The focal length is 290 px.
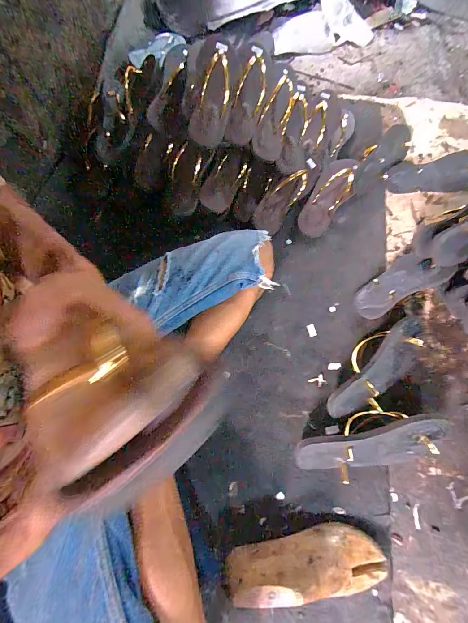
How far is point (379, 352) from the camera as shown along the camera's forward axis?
0.54 metres

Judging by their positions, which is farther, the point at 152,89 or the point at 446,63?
the point at 446,63

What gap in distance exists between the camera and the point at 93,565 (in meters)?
0.38

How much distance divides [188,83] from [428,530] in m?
0.96

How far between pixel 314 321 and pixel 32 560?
1.777 feet

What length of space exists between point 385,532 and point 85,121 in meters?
0.91

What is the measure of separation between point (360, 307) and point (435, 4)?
1391mm

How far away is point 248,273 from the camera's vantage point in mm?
515

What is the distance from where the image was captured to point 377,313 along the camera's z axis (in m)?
0.59

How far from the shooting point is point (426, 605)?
0.48 metres

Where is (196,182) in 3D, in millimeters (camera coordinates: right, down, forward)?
(-91, -321, 692)

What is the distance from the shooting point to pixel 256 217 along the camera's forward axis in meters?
0.67

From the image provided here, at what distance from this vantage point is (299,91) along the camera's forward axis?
0.65m

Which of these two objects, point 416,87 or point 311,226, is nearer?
point 311,226

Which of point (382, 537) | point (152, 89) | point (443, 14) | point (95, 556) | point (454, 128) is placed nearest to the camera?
point (95, 556)

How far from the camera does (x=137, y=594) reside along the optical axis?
370 millimetres

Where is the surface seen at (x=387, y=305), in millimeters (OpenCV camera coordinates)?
(317, -15, 583)

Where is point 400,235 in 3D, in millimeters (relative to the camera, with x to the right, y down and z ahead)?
(418, -195, 689)

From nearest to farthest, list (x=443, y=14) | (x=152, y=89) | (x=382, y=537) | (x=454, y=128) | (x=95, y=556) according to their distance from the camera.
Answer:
(x=95, y=556) → (x=382, y=537) → (x=152, y=89) → (x=454, y=128) → (x=443, y=14)

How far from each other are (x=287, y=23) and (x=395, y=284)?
3.416 ft

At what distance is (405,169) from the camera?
705 mm

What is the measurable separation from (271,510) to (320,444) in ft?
0.45

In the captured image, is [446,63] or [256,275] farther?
[446,63]
